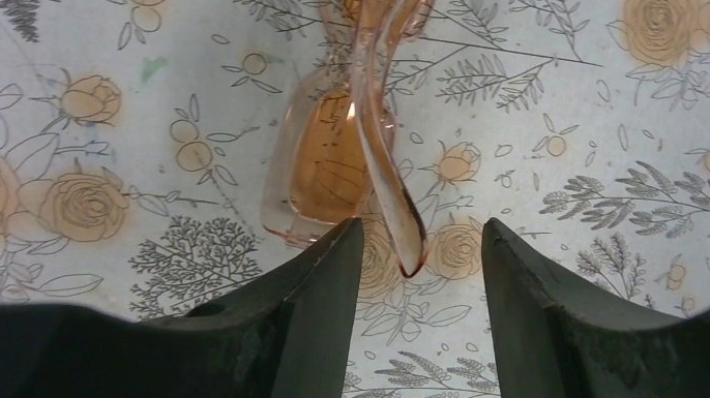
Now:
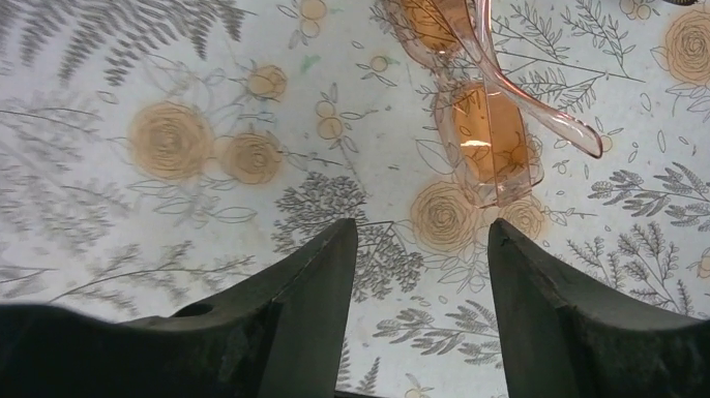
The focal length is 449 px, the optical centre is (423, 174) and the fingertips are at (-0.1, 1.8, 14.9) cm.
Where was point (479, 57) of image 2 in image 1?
[391, 46]
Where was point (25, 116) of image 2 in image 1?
out of view
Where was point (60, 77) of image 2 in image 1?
out of view
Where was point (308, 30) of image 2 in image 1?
[145, 21]
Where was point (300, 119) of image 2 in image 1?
[149, 147]
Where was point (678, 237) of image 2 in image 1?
[644, 247]
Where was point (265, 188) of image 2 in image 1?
[111, 245]
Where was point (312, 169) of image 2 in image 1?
[175, 212]
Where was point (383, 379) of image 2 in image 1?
out of view
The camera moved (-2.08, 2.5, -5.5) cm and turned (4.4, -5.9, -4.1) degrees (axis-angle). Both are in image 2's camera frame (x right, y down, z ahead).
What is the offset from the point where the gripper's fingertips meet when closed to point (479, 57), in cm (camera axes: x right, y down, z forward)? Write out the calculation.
In image 1: (391, 46)
Lens distortion: small
Corrected for the turn = (391, 46) rotated by (-4.4, 5.9, 4.1) degrees = (445, 82)
Parallax in x = 445 − 479 = -34 px
Pixels from centre = 445 − 423 = 22 px
Depth = (focal length × move right − pixels from centre × move ahead) / parallax = (449 × (-2.08) − 22 × (-5.5)) / (-34) = (-933.92 − (-121)) / (-34) = -812.92 / (-34) = 23.9 cm
Right of the camera = (x − centre x) × depth / focal length = (479 − 423) × 23.9 / 449 = 3.0 cm
Down from the camera = (y − centre y) × depth / focal length = (57 − 174) × 23.9 / 449 = -6.2 cm
From the fingertips = (right, down, depth) − fingertips = (3.0, -6.2, 23.9) − (-0.1, 1.8, 14.9) = (3.1, -8.0, 9.0) cm
Would closing now pinch that exact spot? no
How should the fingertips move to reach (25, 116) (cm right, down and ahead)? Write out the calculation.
In image 1: out of view, so can't triangulate
Estimated depth ≈ 21.5 cm
Right of the camera ≈ -19.3 cm
Down from the camera ≈ -2.8 cm
From the fingertips = (right, down, depth) − fingertips = (-19.3, -2.8, 21.5) − (-0.1, 1.8, 14.9) = (-19.2, -4.6, 6.6) cm
Would closing now pinch that exact spot? no
